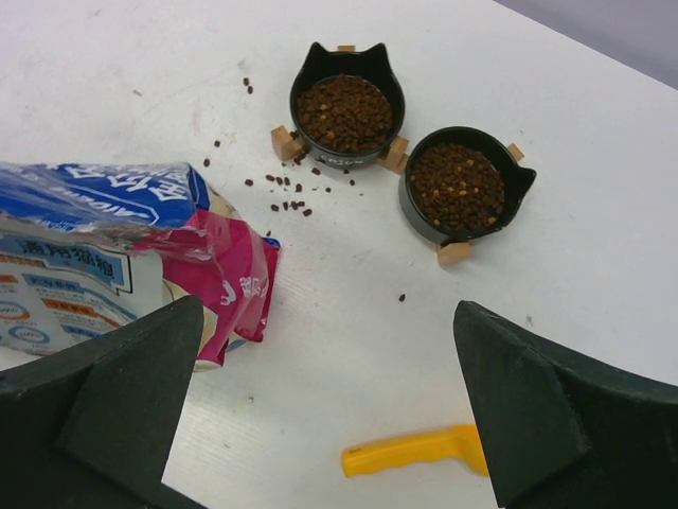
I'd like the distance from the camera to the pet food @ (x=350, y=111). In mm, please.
446

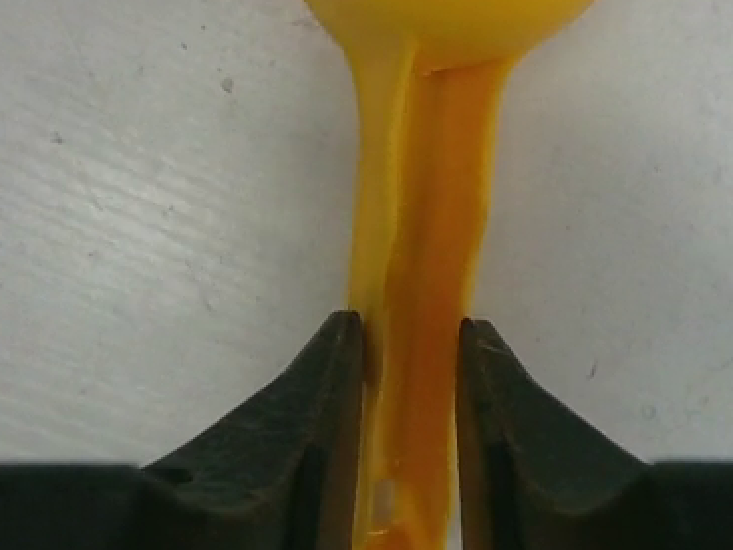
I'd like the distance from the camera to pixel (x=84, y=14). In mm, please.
152

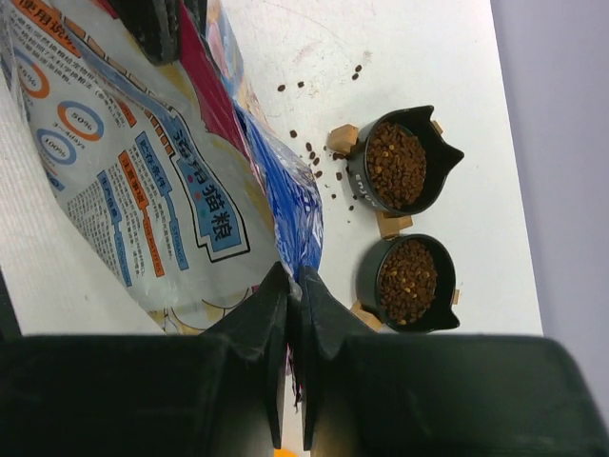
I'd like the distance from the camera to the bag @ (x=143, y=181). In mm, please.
188

